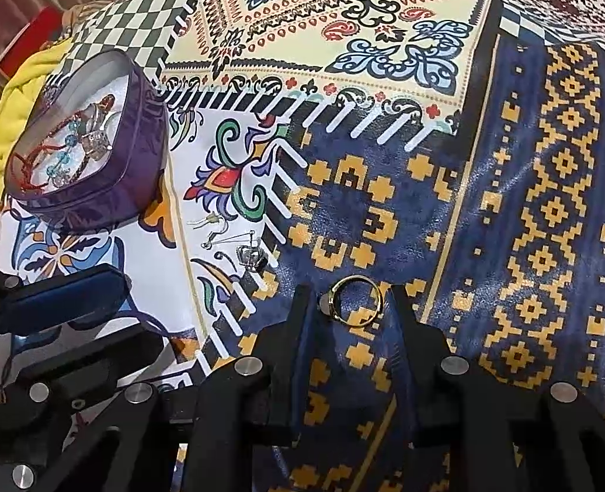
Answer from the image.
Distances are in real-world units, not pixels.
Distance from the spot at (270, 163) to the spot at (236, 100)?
About 38mm.
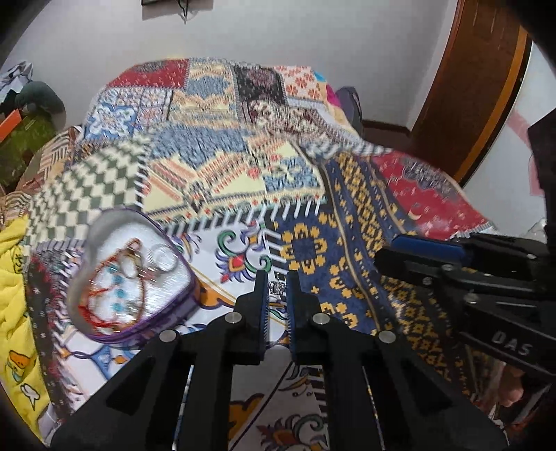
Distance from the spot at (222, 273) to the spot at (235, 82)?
About 550mm.
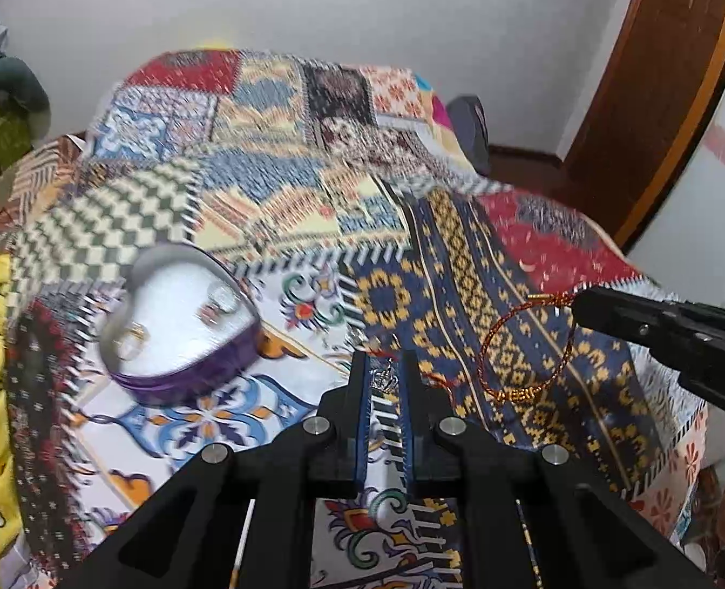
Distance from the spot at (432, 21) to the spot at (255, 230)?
About 1480mm.
